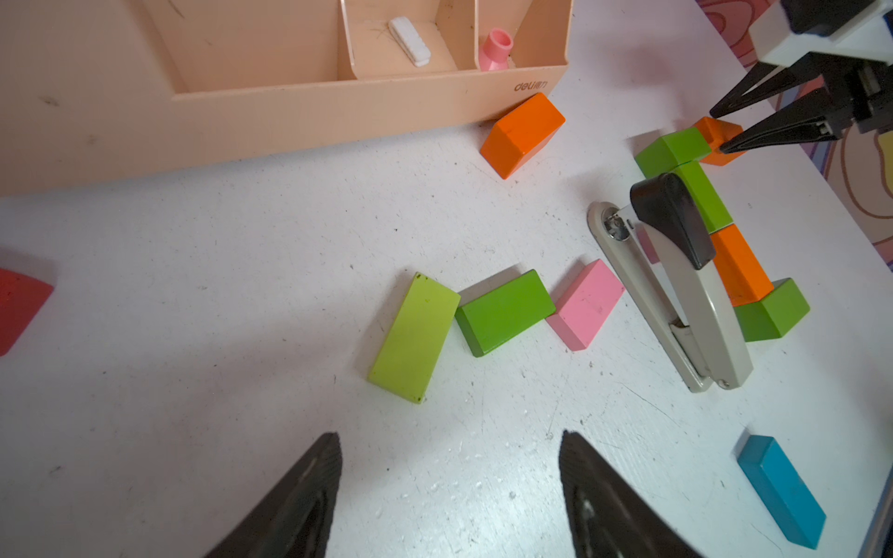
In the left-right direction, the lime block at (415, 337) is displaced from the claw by 2 cm left.
